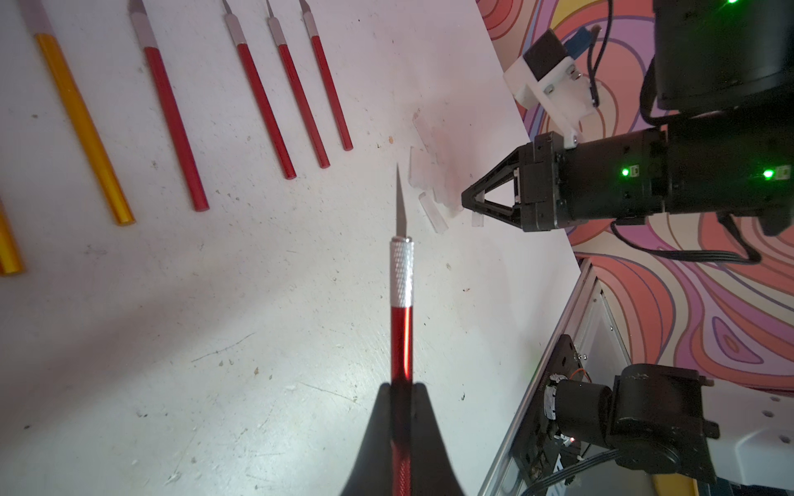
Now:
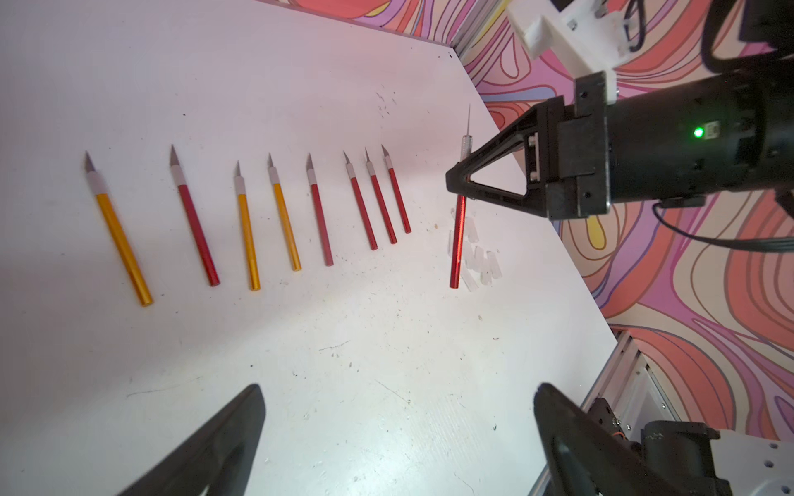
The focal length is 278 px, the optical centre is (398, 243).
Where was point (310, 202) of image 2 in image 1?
[147, 85]
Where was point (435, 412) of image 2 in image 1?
hidden
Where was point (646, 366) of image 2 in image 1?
[601, 292]
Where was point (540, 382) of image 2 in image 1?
[510, 330]
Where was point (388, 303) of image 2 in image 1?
[318, 263]
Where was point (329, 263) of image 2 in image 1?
[201, 206]
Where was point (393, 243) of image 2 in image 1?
[324, 167]
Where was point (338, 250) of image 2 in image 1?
[221, 182]
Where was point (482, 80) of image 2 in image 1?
out of view
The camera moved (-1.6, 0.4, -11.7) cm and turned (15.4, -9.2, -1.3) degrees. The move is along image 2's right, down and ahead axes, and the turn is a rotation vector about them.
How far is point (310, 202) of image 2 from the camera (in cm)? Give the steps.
Same point in image 1: (147, 85)
Lens distortion: small, but non-square pixels can throw off triangulation
Depth ≈ 31.9 cm
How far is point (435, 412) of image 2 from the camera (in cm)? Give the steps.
Same point in image 1: hidden, so can't triangulate
Depth ≈ 30.1 cm
